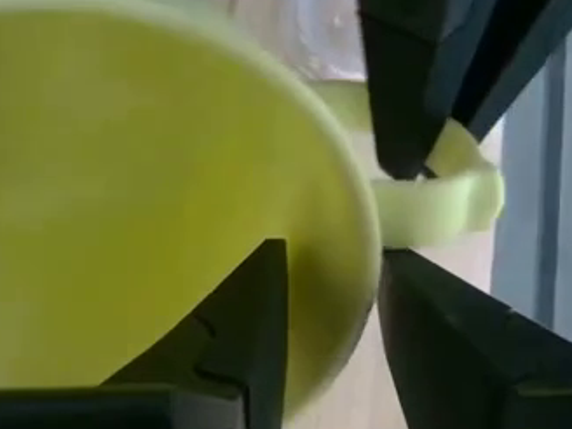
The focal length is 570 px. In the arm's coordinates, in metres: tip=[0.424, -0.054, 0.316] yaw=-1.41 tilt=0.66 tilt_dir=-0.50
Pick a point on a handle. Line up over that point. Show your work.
Handle: pixel (443, 206)
Where the gripper would land: (346, 263)
Gap right in the picture ~ 0.012 m
Gap up in the picture ~ 0.010 m
Picture right, in the arm's axes = (cos(yaw), sin(yaw)) = (cos(-1.41), sin(-1.41)) = (0.160, -0.987)
Picture up, in the arm's axes = (-sin(yaw), cos(yaw)) = (0.987, 0.160)
Move = gap right * picture right + gap up * picture up = 0.012 * (0.160, -0.987) + 0.010 * (0.987, 0.160) = (0.012, -0.010) m
New position = tip + move = (0.424, -0.054) + (0.012, -0.010) = (0.436, -0.064) m
Length of the move = sqrt(0.012**2 + (-0.010)**2) = 0.016 m
Lined up before moving (within 0.02 m)? 0.016 < 0.02, so yes
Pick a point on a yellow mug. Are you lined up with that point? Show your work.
Yellow mug: pixel (34, 145)
Where the gripper would land: (346, 263)
Gap right in the picture ~ -0.056 m
Gap up in the picture ~ 0.025 m
Picture right, in the arm's axes = (cos(yaw), sin(yaw)) = (cos(-1.41), sin(-1.41)) = (0.160, -0.987)
Picture up, in the arm's axes = (-sin(yaw), cos(yaw)) = (0.987, 0.160)
Move = gap right * picture right + gap up * picture up = -0.056 * (0.160, -0.987) + 0.025 * (0.987, 0.160) = (0.016, 0.059) m
New position = tip + move = (0.424, -0.054) + (0.016, 0.059) = (0.440, 0.005) m
Length of the move = sqrt(0.016**2 + 0.059**2) = 0.061 m
Lined up (within 0.02 m)? 0.061 >= 0.02, so no
